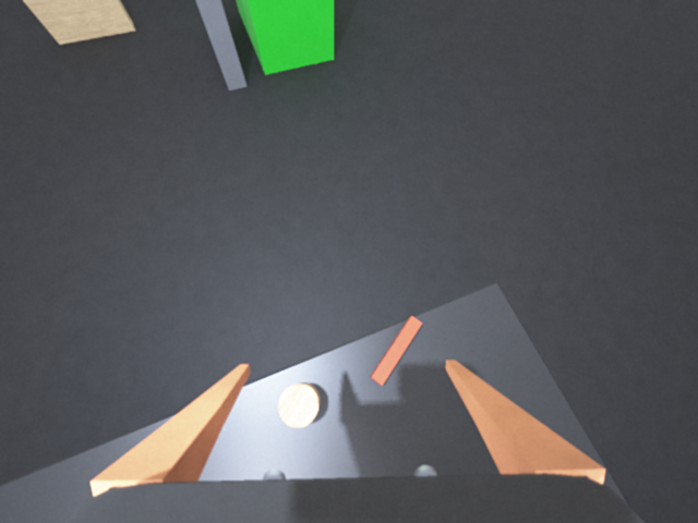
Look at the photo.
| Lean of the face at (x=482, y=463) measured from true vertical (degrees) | 90 |
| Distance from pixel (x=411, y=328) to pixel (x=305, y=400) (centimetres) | 14 |
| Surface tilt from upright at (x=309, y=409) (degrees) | 89 |
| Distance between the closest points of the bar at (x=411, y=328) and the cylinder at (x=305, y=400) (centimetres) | 6 |
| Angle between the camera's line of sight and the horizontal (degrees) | 69 |
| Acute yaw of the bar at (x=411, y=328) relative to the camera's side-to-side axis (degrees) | 53 |
